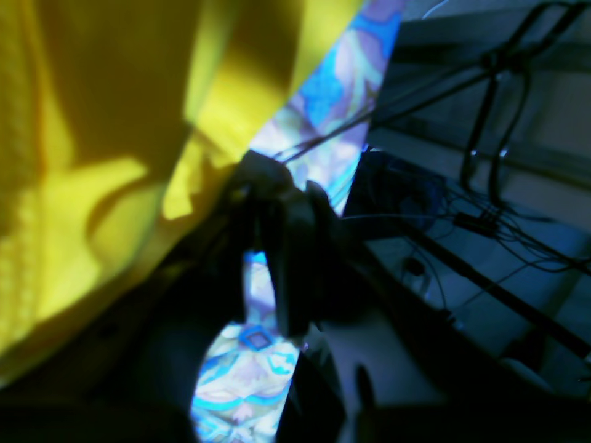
For the log: distance between the spot at pixel column 253, row 130 and the spot at pixel column 274, row 58? (Unit: centimetres)
=> 1.9 cm
Which is farther out, the spot at pixel column 339, row 162 or the spot at pixel column 274, row 58?
=> The spot at pixel column 339, row 162
So how far away from us is the spot at pixel column 253, row 130 in this picture? (Unit: centimetres)
=> 9.5 cm
What's the 3D distance the spot at pixel column 263, row 421 to the spot at pixel column 252, row 391? (Unit: centimetres)
=> 2.6 cm
Now determine: the spot at pixel column 272, row 127 or the spot at pixel column 273, row 354, which is farther from the camera?
=> The spot at pixel column 273, row 354
Measure the spot at pixel column 272, row 127 to the spot at pixel column 273, row 354, straight line. (Unit: centimetres)
=> 9.4 cm
Find the depth of the spot at pixel column 252, row 391. (Unit: centimetres)
=> 14.7 cm
Does the spot at pixel column 263, row 421 sit beyond the 10 cm mark from the camera? True or false?
=> True
